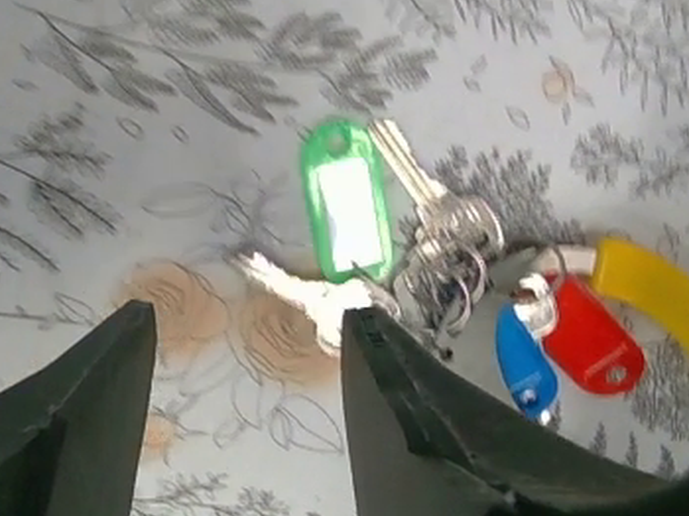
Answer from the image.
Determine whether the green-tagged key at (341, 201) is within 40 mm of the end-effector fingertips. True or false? false
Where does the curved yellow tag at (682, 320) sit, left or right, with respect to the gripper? right
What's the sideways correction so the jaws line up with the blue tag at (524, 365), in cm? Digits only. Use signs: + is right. 8.3
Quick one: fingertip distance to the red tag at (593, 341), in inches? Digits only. 5.3
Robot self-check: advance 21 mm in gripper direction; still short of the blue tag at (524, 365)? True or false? true
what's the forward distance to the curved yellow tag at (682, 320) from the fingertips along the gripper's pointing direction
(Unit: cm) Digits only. 4.8
